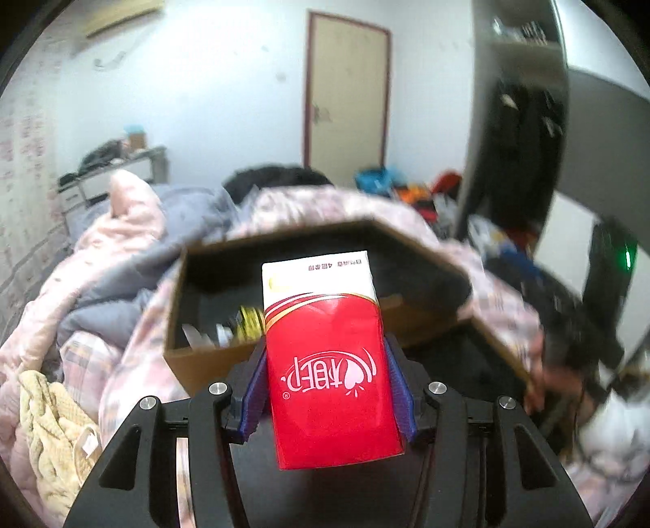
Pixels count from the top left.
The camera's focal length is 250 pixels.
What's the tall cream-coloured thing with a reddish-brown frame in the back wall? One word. Door
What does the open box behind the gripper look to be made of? Cardboard, by the look of it
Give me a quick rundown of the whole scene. It's a cluttered bedroom seen through a wide-angle lens, with a bed covered in rumpled bedding and clothes piled around the room. A black gripper in the foreground is holding a red and white packet in front of an open box. There's a pale wall behind and an open wardrobe with dark clothes on the right.
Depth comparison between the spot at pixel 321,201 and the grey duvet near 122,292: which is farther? The spot at pixel 321,201.
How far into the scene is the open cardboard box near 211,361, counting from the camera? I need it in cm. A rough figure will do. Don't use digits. Seventeen centimetres.
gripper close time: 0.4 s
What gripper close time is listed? 0.4 s
